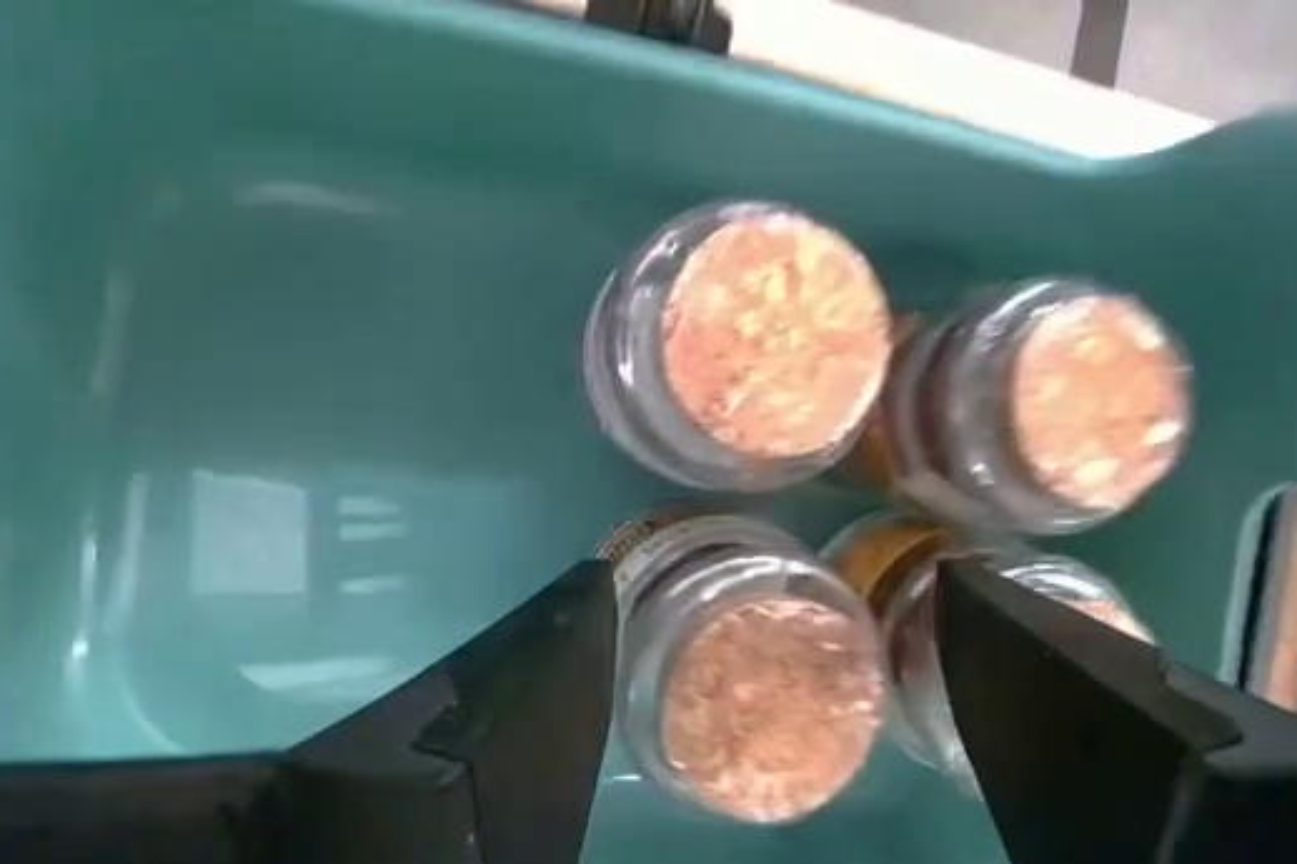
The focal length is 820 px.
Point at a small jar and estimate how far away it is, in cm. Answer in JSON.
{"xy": [734, 339], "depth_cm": 10.5}
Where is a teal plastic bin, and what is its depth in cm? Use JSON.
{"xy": [274, 214], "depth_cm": 14.7}
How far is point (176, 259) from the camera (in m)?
0.143
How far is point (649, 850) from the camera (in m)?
0.156
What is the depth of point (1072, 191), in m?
0.128
